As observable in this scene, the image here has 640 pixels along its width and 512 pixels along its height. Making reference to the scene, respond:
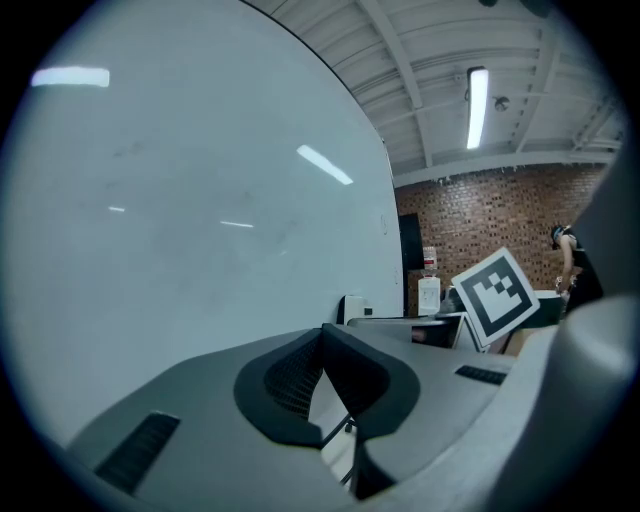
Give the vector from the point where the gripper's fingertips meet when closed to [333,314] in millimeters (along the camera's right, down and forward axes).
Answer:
(8, 19, 66)

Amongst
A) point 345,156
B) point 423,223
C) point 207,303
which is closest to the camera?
point 207,303

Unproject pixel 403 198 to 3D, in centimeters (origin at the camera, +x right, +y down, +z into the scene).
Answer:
(103.5, -70.6, 167.3)

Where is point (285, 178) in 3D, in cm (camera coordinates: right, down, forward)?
(-3.3, -7.4, 13.4)

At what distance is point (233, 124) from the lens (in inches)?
3.59

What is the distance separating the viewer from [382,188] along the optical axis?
1.258 feet

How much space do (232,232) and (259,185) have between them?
46mm

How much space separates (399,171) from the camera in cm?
165.4

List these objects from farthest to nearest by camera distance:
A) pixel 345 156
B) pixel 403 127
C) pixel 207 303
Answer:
1. pixel 403 127
2. pixel 345 156
3. pixel 207 303

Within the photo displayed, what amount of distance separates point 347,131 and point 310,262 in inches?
11.10

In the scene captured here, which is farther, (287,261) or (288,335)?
(287,261)

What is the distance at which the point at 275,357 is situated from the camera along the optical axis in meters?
0.063

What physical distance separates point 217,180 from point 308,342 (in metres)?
0.123

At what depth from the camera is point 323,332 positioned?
0.097 meters

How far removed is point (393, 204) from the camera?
1.513ft

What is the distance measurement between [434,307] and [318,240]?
162.3cm

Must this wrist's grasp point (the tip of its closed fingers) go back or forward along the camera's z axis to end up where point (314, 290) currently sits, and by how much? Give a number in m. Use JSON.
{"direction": "forward", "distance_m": 0.044}

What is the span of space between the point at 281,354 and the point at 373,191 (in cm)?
35.0

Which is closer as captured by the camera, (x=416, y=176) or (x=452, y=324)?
(x=452, y=324)

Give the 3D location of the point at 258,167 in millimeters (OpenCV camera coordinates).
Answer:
(-52, -74, 112)

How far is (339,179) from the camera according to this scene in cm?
20.9

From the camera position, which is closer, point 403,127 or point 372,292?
point 372,292

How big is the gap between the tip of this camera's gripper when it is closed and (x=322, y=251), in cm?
8.2

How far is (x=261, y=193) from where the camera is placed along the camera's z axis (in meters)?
0.115

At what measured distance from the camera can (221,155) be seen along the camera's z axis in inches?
3.45

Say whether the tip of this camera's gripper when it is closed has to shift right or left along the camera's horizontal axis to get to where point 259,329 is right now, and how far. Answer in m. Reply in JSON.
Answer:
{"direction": "left", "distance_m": 0.055}

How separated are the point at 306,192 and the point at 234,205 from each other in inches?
3.16
